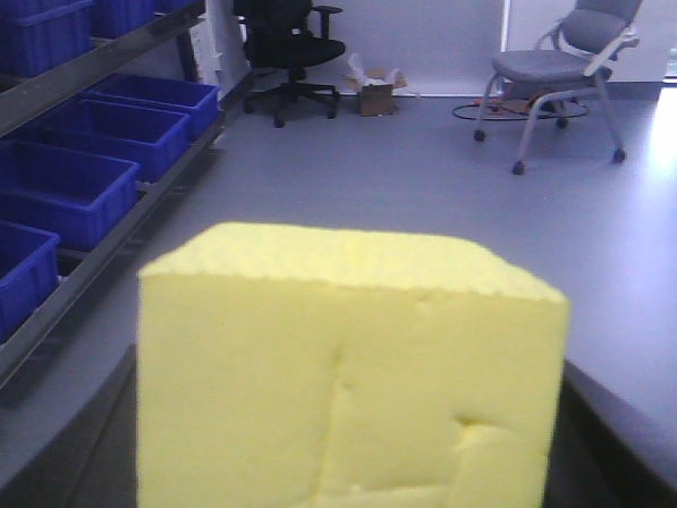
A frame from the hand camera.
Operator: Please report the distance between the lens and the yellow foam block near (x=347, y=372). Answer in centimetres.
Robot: 7.7
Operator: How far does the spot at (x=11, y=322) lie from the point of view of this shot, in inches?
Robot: 56.2
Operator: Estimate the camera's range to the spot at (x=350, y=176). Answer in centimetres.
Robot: 270.0
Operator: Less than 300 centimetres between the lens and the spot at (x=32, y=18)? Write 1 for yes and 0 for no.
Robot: 1
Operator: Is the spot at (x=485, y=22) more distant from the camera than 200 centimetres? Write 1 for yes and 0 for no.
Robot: 1
